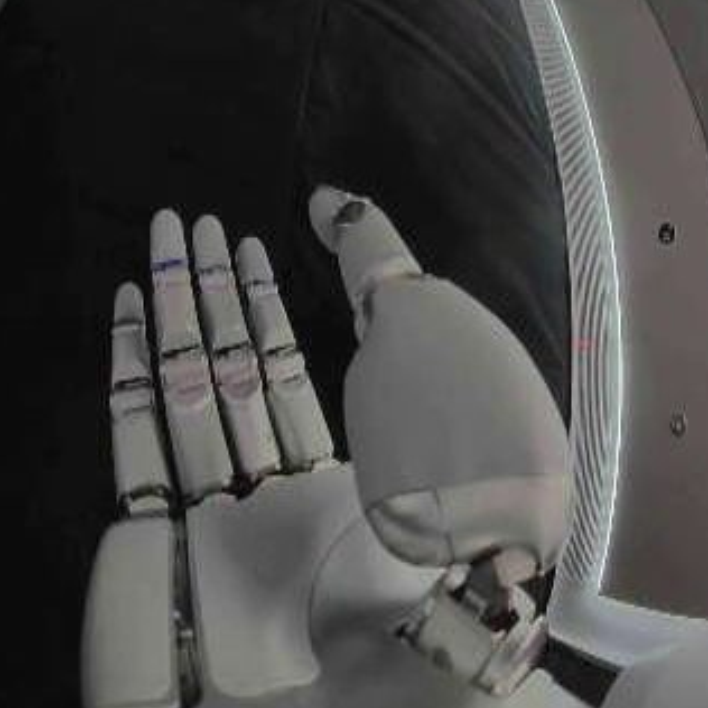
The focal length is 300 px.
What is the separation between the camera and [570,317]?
52.07 inches

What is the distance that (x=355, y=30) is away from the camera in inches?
25.70

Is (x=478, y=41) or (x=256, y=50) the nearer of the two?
(x=256, y=50)

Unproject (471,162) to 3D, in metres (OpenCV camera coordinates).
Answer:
(0.413, -0.512, 0.907)

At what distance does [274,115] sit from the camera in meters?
0.531

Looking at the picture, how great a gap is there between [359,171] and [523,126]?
3.757ft

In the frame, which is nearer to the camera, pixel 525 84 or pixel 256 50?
pixel 256 50

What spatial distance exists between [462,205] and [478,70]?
2.130 feet

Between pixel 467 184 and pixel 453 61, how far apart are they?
46.0 cm

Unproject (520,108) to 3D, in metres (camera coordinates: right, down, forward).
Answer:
(0.889, -0.977, 1.214)

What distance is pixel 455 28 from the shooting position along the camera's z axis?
949 millimetres

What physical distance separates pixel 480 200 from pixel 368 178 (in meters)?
0.479

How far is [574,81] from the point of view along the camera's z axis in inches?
48.98

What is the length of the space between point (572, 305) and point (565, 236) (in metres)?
0.319

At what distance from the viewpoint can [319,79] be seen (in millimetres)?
593

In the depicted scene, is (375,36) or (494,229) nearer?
(375,36)

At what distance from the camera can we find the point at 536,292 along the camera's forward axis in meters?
1.107

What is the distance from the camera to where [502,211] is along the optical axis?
0.997 meters

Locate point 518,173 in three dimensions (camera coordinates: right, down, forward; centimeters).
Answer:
(72.6, -59.8, 110.3)

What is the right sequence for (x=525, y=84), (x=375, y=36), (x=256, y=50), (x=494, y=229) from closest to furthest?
(x=256, y=50), (x=375, y=36), (x=494, y=229), (x=525, y=84)

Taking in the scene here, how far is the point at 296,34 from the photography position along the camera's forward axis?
55.3 centimetres

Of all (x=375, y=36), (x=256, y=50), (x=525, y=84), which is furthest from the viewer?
(x=525, y=84)

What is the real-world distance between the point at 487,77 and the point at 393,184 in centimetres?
88.6
